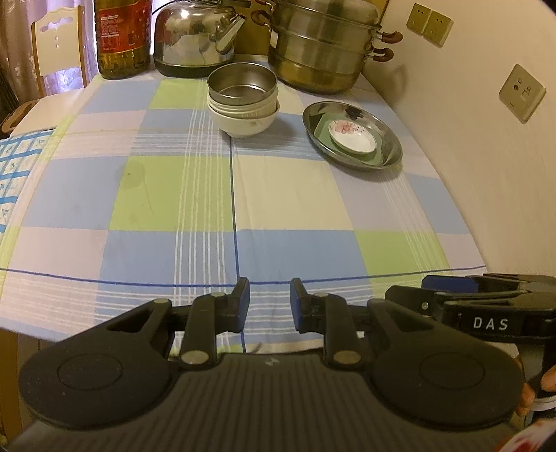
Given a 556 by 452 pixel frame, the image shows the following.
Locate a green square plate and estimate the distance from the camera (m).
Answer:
(321, 129), 0.500 m

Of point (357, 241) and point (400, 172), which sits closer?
point (357, 241)

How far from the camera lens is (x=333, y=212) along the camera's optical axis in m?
0.39

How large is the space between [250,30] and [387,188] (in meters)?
0.61

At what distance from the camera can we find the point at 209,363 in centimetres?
5.7

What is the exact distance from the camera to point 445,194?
47.4cm

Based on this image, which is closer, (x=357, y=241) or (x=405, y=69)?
(x=357, y=241)

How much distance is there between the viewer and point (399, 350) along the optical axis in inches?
2.29

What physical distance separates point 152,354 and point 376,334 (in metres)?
0.07

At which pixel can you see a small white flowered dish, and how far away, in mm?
[353, 136], 504 mm

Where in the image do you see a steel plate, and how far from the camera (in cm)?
(389, 153), 47.3 cm

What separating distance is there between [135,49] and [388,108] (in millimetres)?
715

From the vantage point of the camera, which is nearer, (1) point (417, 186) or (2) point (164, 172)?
(2) point (164, 172)

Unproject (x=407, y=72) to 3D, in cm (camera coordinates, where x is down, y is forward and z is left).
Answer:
(-41.6, 57.4, -38.7)

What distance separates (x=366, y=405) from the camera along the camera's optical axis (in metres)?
0.04

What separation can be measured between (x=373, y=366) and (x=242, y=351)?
0.760 feet

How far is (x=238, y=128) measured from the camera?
39.8cm

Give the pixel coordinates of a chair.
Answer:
[57,52]

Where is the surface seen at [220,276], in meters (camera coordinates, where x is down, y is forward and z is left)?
(0.068, 0.303, 0.061)

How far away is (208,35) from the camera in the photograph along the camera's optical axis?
1.604ft

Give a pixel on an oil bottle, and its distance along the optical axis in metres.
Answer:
(123, 38), 0.437 metres

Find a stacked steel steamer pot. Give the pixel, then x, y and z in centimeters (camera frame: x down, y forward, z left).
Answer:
(323, 45), at (-39.6, 48.5, -12.0)

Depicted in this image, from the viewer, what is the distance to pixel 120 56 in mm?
471
